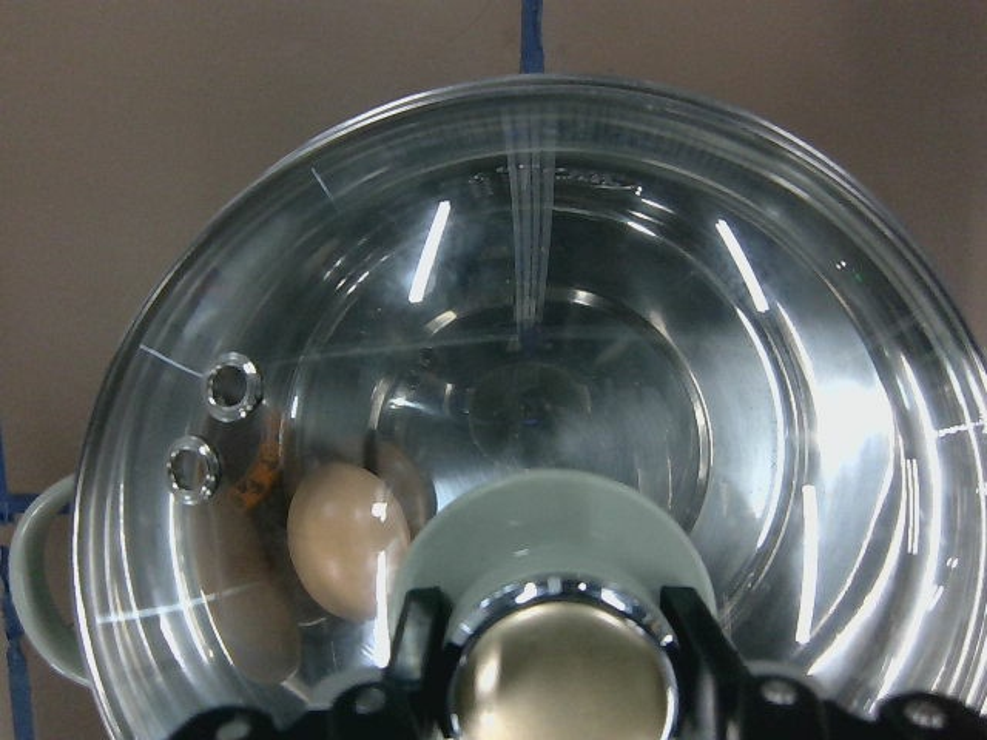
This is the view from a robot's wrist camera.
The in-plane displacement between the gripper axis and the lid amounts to 31 millimeters to the right and 78 millimeters up.
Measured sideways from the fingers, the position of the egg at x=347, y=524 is 64 millimeters to the left.
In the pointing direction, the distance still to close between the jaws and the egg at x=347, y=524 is 87 millimeters.
